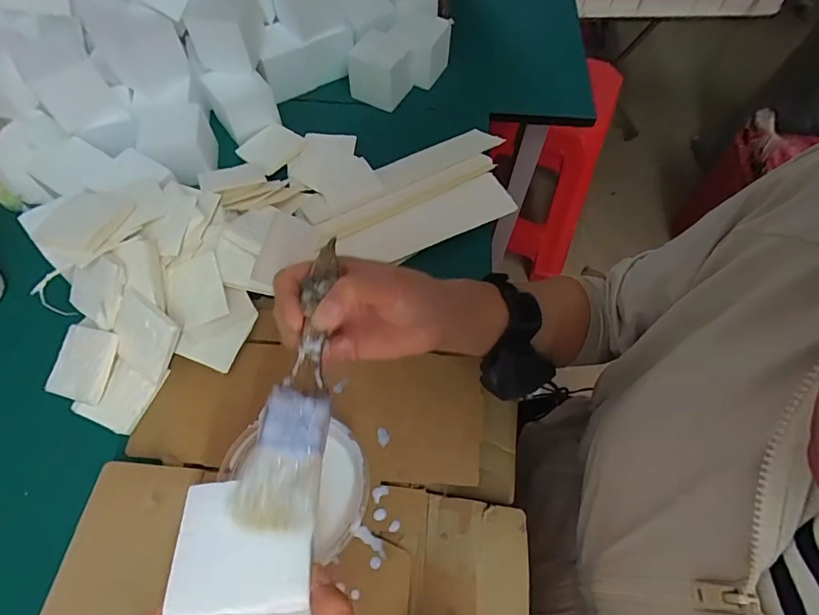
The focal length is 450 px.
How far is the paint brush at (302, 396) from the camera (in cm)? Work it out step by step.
Edge pixels: (331, 238), (277, 530)
Physical size parallel to the image plane ≈ 17.5 cm
Size in the image = sqrt((331 - 277)^2 + (530 - 238)^2) = 297 px
Distance from the camera = focal length * physical size / size in the image = 450 * 17.5 / 297 = 26.5 cm
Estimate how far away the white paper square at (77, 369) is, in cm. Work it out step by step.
Edge pixels: (95, 328), (71, 399)
Physical size parallel to the image plane ≈ 7.3 cm
Size in the image = sqrt((95 - 71)^2 + (399 - 328)^2) = 75 px
Distance from the camera = focal length * physical size / size in the image = 450 * 7.3 / 75 = 43.8 cm
